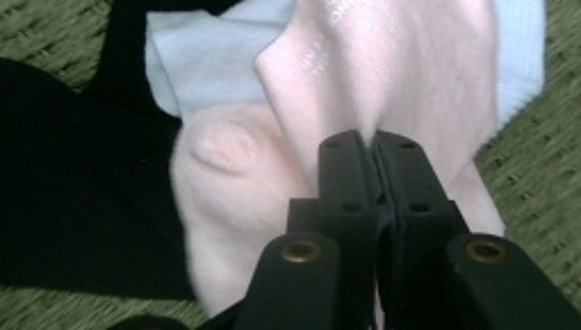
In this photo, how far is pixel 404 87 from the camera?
0.131 m

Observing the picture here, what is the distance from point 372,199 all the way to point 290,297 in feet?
0.097

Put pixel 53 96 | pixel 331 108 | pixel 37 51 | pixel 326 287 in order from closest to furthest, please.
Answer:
pixel 326 287
pixel 331 108
pixel 53 96
pixel 37 51

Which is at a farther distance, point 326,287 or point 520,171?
point 520,171

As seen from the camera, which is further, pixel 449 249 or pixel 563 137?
pixel 563 137

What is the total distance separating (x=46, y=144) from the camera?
17.4 cm

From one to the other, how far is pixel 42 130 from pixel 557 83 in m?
0.205

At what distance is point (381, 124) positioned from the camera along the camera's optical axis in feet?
0.412

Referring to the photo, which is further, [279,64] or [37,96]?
[37,96]

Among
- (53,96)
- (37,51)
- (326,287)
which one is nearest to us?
(326,287)

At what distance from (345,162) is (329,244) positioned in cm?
2.7

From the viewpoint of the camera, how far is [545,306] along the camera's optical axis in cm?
6.0

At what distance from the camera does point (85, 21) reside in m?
0.194

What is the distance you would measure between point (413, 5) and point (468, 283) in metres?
0.095

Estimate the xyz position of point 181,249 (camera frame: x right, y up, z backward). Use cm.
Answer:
(-3.8, -2.9, -17.7)

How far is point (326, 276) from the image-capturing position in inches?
2.64

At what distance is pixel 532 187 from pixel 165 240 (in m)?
0.149

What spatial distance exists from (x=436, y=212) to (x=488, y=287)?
0.061 ft

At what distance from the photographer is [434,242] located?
3.14 inches

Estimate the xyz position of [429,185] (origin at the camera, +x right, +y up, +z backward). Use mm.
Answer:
(25, -4, -89)

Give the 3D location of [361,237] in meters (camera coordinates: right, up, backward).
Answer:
(0.012, -0.012, -0.081)

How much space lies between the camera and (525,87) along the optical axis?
19.2cm

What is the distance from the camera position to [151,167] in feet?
0.557
